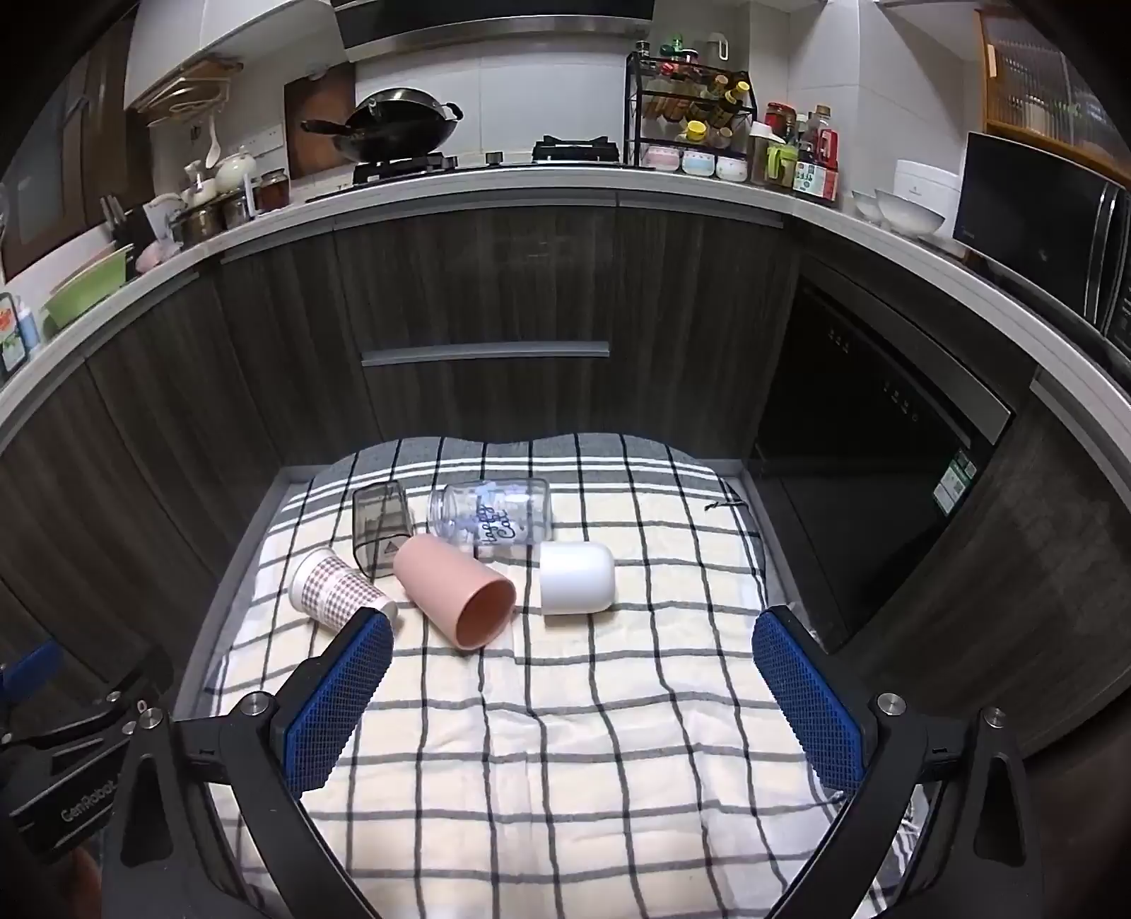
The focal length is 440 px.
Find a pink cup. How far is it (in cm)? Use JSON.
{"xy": [465, 598], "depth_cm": 32.9}
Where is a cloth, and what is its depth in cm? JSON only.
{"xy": [614, 764], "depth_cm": 29.3}
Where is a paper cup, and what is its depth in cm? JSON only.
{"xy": [327, 588], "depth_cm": 33.8}
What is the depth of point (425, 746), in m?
0.297
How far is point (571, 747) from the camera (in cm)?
30.4
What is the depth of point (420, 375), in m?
0.964
